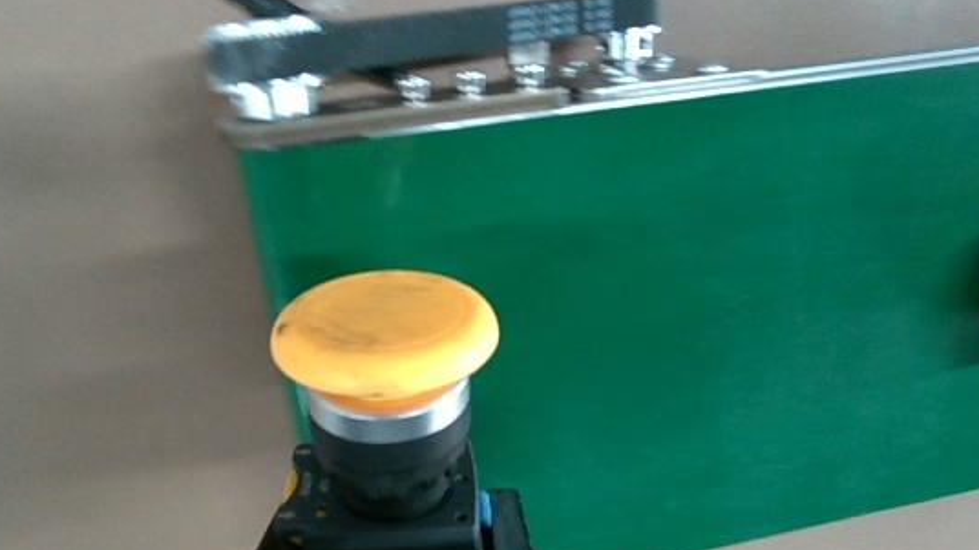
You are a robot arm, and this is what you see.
1. Am I right that the yellow button at 388,337 is wider than 70 millimeters?
No
